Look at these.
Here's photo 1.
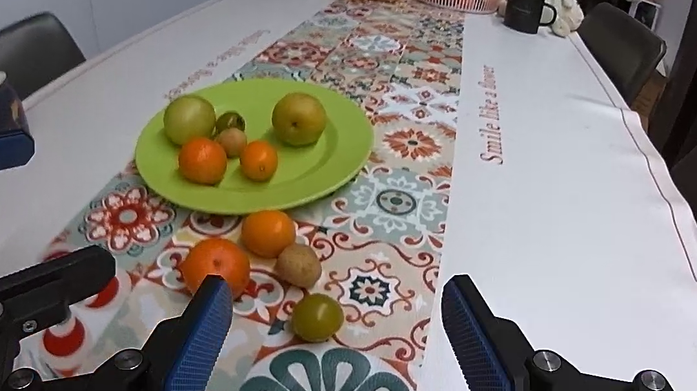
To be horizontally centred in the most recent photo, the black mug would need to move left.
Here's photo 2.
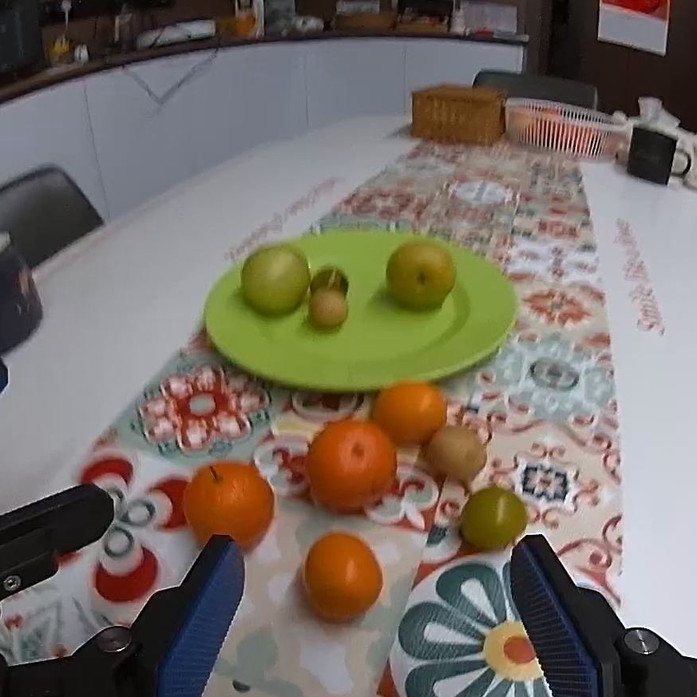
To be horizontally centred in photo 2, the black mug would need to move left.
